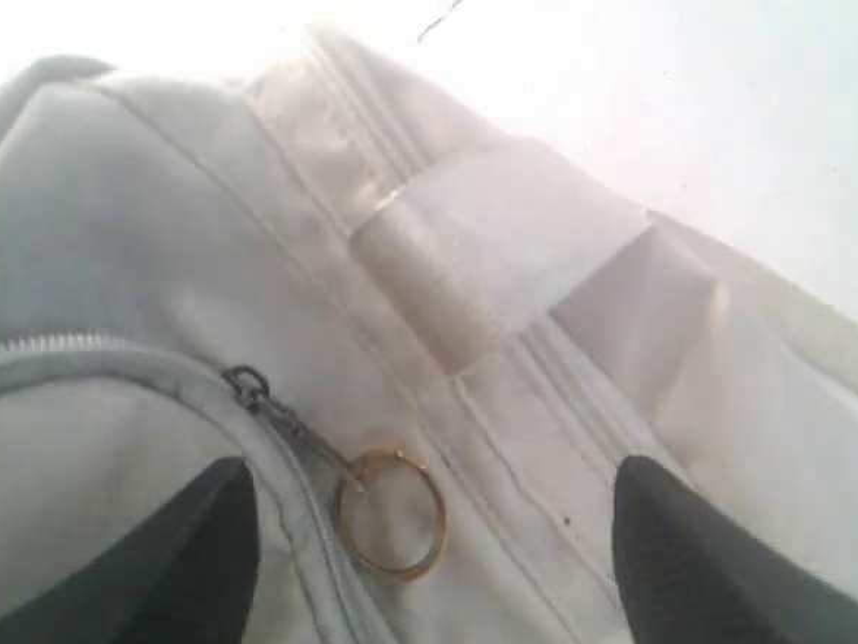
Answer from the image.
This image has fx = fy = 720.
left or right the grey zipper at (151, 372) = left
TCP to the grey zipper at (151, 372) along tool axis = 2.9 cm
